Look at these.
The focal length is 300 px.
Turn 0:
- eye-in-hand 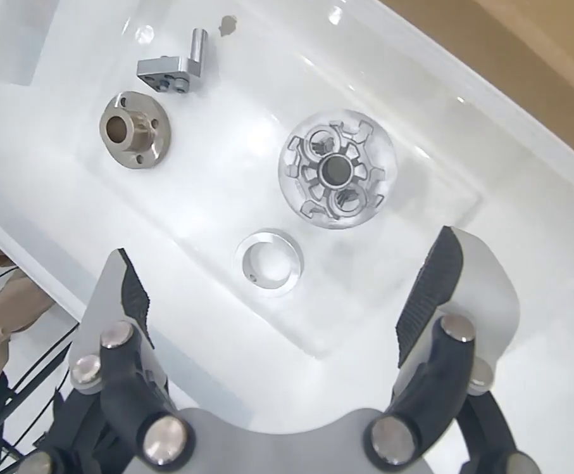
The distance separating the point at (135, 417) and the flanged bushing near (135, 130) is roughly 8 inches.
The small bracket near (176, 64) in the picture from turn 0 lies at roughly 7 inches from the camera.
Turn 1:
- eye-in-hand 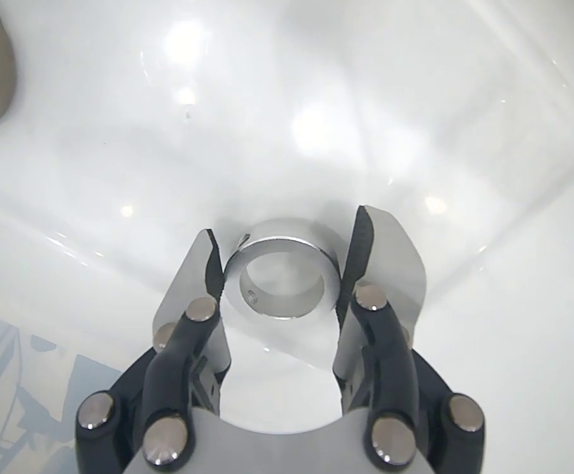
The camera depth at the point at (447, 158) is 4 inches.
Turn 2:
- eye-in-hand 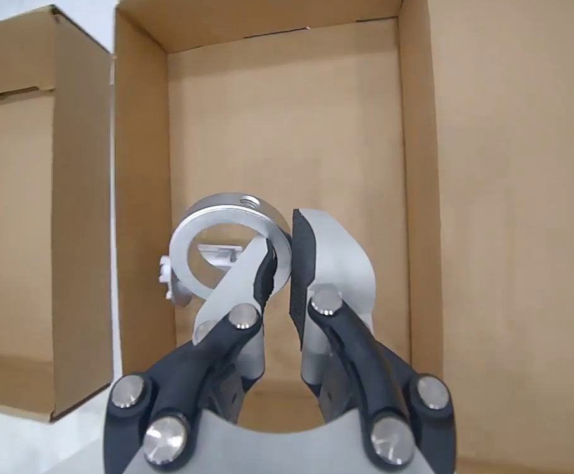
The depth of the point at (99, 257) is 10 inches.
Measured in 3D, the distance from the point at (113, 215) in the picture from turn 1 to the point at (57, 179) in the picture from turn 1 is 1 inch.
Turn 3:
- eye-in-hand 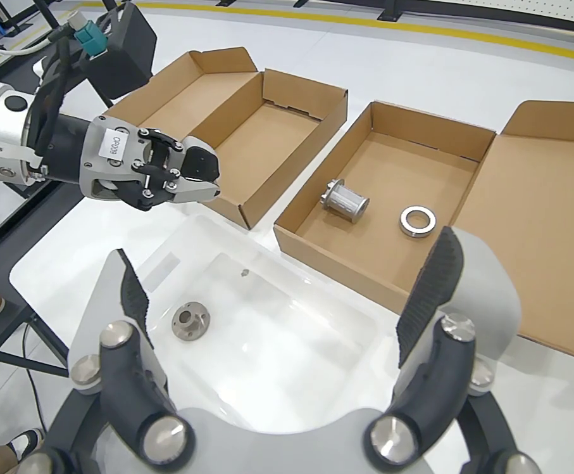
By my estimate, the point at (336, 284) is 17 inches from the camera.
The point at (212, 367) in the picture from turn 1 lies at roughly 3 inches from the camera.
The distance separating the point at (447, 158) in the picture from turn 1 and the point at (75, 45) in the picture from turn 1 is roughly 5 inches.
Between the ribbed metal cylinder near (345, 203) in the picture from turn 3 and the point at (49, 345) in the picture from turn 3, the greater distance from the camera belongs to the point at (49, 345) in the picture from turn 3.
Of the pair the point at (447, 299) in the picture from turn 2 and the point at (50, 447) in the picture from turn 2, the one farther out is the point at (50, 447) in the picture from turn 2.
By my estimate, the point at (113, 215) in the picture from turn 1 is 5 inches from the camera.
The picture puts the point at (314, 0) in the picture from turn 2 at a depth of 8 inches.
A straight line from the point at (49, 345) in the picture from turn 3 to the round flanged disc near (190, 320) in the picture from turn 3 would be 36 inches long.
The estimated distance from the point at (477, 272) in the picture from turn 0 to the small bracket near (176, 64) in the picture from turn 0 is 8 inches.
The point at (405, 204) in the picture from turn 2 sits 9 inches from the camera.
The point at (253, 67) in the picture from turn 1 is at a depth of 4 inches.
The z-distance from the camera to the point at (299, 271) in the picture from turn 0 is 9 inches.
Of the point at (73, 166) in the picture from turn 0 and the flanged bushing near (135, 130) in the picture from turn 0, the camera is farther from the point at (73, 166) in the picture from turn 0.
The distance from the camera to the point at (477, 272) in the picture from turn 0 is 3 inches.
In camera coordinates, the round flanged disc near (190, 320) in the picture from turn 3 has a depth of 17 inches.
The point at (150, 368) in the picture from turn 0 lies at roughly 3 inches from the camera.
